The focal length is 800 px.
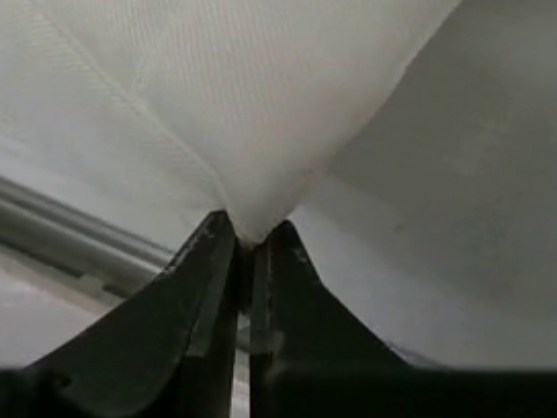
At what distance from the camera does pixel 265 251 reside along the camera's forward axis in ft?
0.405

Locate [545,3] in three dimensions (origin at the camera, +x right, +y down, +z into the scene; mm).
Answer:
(52, -40, 154)

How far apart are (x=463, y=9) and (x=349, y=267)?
0.081m

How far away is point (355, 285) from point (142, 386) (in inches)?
5.87

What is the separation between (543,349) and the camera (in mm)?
207

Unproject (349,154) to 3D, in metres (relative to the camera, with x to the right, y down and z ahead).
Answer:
(0.017, -0.013, 0.194)

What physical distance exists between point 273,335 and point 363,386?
0.184 feet

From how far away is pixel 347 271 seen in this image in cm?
21.8

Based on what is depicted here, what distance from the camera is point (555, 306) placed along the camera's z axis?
0.647 ft

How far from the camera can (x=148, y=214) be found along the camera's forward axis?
23.4 cm

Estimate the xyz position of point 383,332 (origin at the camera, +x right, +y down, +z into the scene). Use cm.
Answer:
(2.9, 3.4, 22.6)

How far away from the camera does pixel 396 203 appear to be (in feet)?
0.648

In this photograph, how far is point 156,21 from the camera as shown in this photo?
0.571ft

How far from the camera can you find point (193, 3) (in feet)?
0.551

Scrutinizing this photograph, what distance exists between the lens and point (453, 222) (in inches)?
7.65
